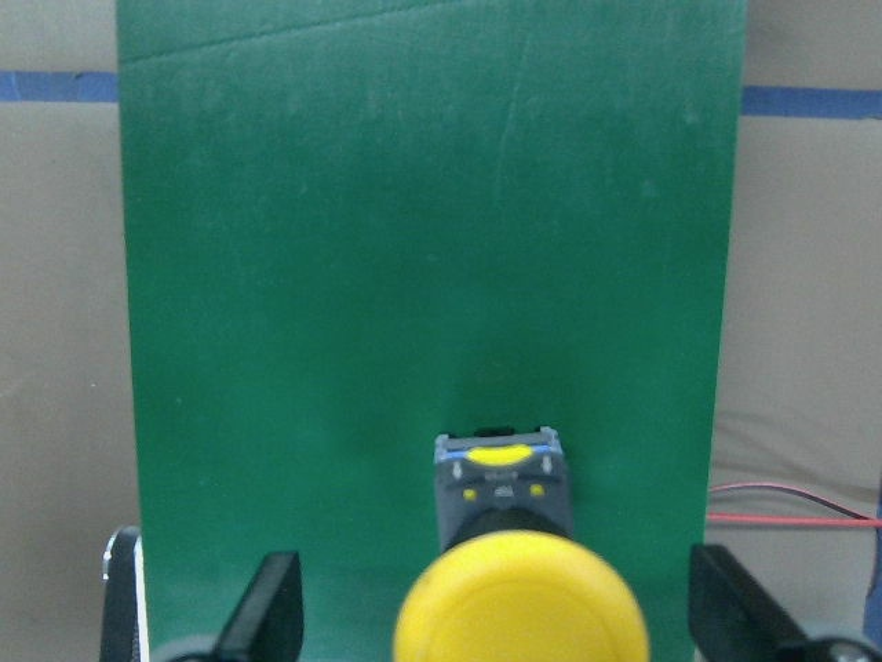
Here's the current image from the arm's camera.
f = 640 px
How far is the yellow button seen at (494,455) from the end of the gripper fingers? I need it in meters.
Roughly 0.030 meters
